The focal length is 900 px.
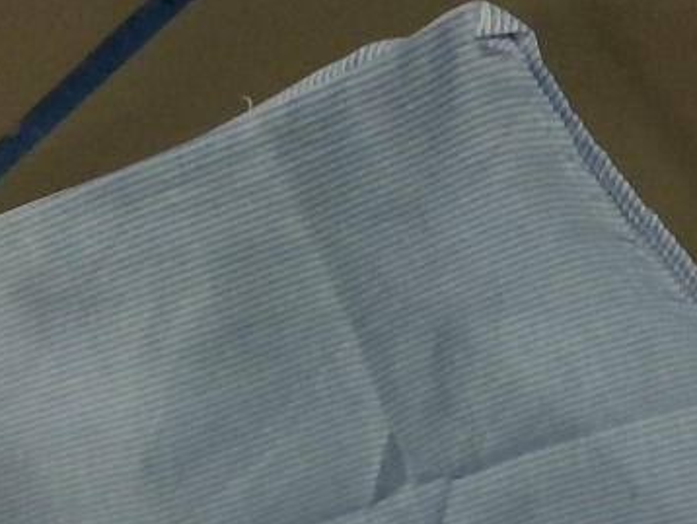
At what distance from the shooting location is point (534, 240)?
27.1 cm

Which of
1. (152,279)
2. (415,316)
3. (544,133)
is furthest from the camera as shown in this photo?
(152,279)

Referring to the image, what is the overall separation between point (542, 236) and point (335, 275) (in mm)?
68

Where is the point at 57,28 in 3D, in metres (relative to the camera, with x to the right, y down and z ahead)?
(-0.097, -0.078, 0.317)

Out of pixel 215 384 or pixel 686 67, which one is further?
pixel 215 384

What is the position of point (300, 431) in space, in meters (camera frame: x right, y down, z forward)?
(-0.016, 0.057, 0.308)

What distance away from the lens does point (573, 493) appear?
0.932ft

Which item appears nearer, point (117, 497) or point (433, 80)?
point (433, 80)

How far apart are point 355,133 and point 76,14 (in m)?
0.107

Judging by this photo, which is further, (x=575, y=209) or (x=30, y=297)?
(x=30, y=297)

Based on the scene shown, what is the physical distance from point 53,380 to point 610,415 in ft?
0.625

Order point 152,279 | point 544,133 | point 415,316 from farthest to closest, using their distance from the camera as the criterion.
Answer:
point 152,279, point 415,316, point 544,133

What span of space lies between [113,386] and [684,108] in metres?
0.211

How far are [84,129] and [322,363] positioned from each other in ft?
0.371

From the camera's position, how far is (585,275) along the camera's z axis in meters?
0.269

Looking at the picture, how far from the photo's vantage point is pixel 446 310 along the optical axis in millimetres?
283

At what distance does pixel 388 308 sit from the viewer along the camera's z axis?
0.289 meters

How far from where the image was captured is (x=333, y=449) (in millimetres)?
306

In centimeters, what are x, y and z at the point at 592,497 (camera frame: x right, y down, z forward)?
(7.9, 7.6, 28.3)

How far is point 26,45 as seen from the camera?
32.1 cm

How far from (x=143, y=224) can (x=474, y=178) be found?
4.42 inches

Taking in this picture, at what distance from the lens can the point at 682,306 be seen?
26.4 centimetres

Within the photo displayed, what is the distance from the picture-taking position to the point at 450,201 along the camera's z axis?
27.5cm
